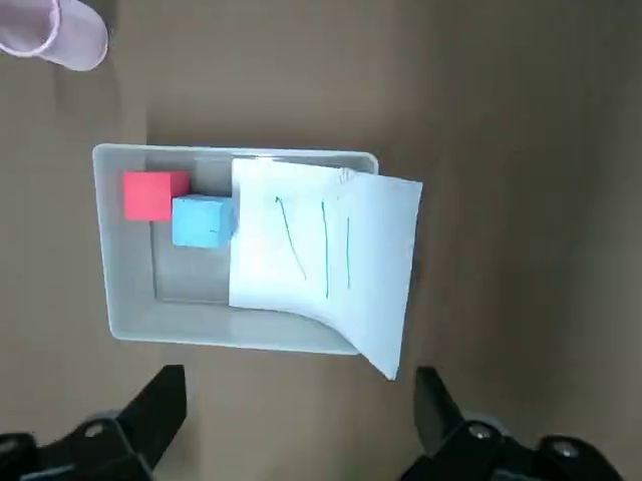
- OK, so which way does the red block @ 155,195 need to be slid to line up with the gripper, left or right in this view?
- right
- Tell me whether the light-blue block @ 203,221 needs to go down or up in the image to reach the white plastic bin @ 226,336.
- down
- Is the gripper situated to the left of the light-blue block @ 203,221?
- no
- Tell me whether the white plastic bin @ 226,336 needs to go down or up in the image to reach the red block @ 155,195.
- up
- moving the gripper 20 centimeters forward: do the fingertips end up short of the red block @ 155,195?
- yes
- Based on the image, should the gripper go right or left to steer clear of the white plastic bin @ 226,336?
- right
